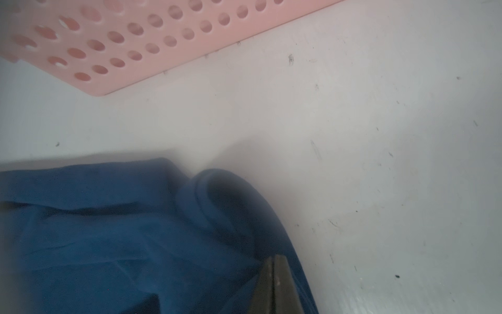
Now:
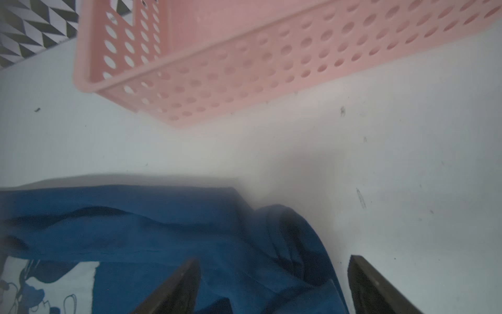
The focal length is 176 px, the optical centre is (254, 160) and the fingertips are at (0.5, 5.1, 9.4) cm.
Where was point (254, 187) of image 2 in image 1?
[193, 155]
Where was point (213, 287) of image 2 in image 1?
[138, 283]
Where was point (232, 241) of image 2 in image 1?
[161, 220]
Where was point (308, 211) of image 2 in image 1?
[262, 172]
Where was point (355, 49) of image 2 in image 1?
out of view
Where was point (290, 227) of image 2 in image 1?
[229, 194]
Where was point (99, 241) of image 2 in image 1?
out of view
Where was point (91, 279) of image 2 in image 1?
out of view
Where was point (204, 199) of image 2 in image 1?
[126, 174]
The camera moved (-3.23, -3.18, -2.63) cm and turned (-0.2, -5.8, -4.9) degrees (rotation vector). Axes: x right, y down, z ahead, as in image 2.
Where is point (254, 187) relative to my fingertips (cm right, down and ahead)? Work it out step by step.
Same point in image 1: (193, 155)
Lens distortion: small
Without the rotation = (193, 155) rotated by (0.2, 5.8, 4.9) degrees = (213, 150)
Parallax in x = 213 - 254 = -41 px
Pixels from centre = 213 - 254 = -41 px
Depth = (focal length · move right - pixels from centre · move ahead) / parallax = (176 · (-3.23) - (-41) · (-2.63)) / (-41) = (-568.48 - 107.83) / (-41) = -676.31 / (-41) = 16.5 cm
Right of the camera ≈ 0.0 cm
Down from the camera ≈ 2.3 cm
Offset = (right, down, depth) - fingertips = (0.0, 2.3, 16.5) - (0.5, 5.1, 9.4) = (-0.5, -2.8, 7.1) cm
Between the fingers? no
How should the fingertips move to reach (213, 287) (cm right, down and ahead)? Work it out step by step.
Same point in image 1: (138, 283)
Lens distortion: small
Without the rotation = (138, 283) rotated by (0.2, 5.8, 4.9) degrees = (153, 266)
Parallax in x = 153 - 213 = -60 px
Pixels from centre = 153 - 254 = -101 px
Depth = (focal length · move right - pixels from centre · move ahead) / parallax = (176 · (-3.23) - (-101) · (-2.63)) / (-60) = (-568.48 - 265.63) / (-60) = -834.11 / (-60) = 13.9 cm
Right of the camera ≈ -3.3 cm
Down from the camera ≈ 9.4 cm
Offset = (right, down, depth) - fingertips = (-3.3, 9.4, 13.9) - (0.5, 5.1, 9.4) = (-3.8, 4.3, 4.5) cm
Between the fingers? no
